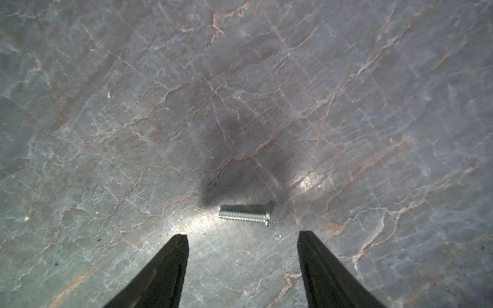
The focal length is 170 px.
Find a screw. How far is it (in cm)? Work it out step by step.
Location: (226, 214)
Edge pixels: (219, 210), (269, 219)
Span in pixels = sqrt((269 - 219)^2 + (219 - 210)^2) = 51 px
Real span ≈ 3.4 cm
Depth = focal length * real span / span in pixels = 170 * 3.4 / 51 = 11.3 cm
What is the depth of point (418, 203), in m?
0.11
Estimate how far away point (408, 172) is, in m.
0.11
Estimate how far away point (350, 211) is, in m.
0.11
